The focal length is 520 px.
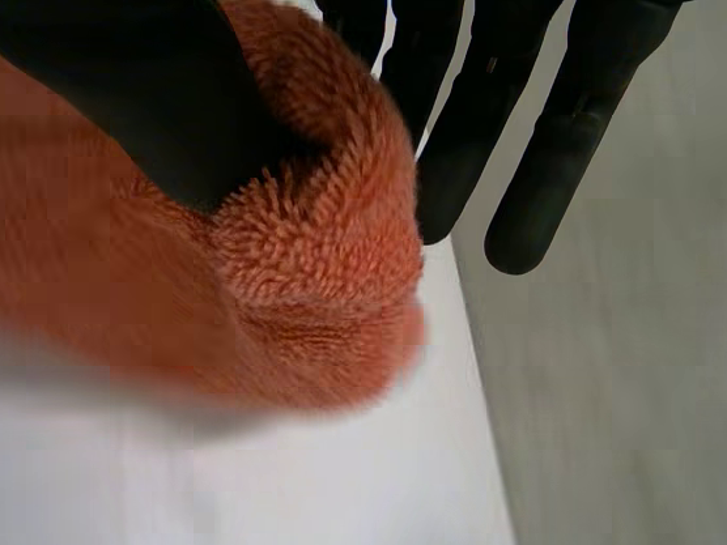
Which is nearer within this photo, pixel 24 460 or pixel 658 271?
pixel 24 460

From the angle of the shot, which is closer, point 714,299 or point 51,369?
point 51,369

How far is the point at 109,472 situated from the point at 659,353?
59.0 centimetres

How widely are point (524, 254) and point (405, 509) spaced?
0.32 meters

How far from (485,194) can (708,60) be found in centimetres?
30.2

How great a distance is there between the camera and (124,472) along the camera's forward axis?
0.644 ft

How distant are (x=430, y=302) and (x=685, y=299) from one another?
294 mm

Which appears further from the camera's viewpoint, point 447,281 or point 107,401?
point 447,281

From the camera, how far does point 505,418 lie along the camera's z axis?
660 millimetres

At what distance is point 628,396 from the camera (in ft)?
1.97

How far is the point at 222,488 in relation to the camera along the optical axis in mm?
238

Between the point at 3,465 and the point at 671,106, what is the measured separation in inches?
28.36

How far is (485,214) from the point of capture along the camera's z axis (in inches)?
28.02

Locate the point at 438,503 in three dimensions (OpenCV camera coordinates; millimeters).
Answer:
(64, 198, 447)

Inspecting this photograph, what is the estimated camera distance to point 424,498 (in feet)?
1.38

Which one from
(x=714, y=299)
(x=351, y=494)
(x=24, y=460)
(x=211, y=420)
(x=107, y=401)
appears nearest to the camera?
(x=24, y=460)

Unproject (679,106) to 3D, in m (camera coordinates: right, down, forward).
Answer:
(0.382, -0.201, 0.617)

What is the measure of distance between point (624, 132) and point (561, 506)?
1.518ft

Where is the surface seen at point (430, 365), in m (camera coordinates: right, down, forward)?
(0.066, 0.092, 0.514)

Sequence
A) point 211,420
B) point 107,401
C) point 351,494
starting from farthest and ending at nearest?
point 351,494, point 211,420, point 107,401

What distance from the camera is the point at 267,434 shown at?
27.3 centimetres

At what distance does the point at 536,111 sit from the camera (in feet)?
2.29

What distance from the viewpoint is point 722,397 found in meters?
0.56
